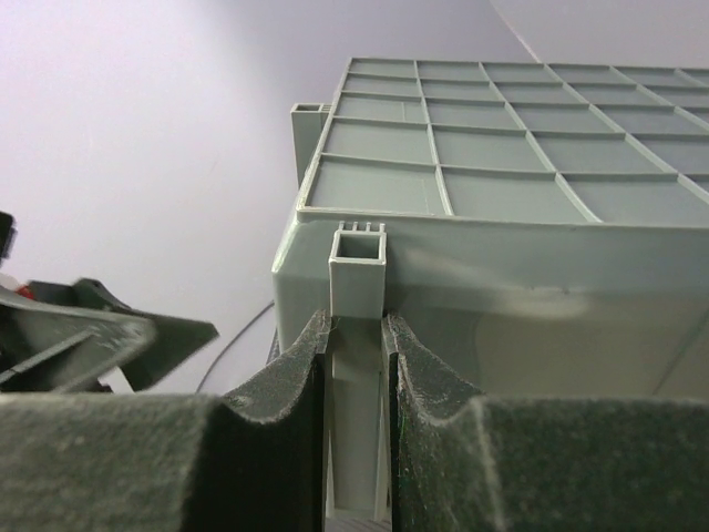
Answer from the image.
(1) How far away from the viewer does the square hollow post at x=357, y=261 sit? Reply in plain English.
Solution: The square hollow post at x=357, y=261 has a depth from the camera of 4.9in.
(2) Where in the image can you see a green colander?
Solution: I'd need a view that shows the green colander, and this one doesn't.
